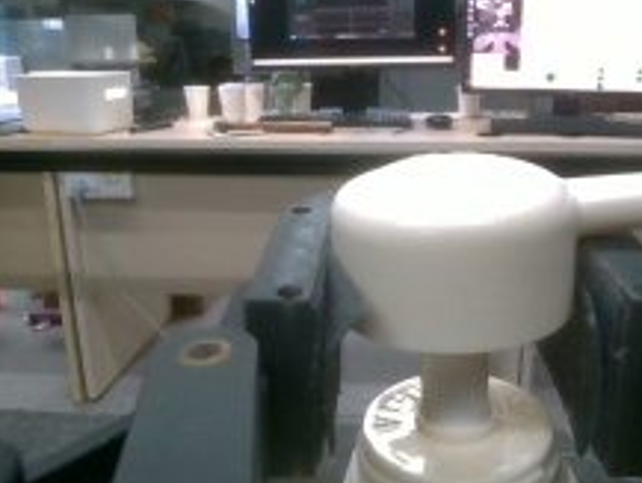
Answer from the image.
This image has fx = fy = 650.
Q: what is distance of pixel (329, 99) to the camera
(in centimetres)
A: 202.9 cm.
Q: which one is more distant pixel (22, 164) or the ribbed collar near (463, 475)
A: Pixel (22, 164).
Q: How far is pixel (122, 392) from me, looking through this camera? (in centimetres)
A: 189.8 cm.
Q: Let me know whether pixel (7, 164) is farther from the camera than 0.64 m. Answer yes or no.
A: Yes.
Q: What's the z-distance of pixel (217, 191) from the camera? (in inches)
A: 64.2 in.
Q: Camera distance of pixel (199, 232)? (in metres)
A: 1.673 m.
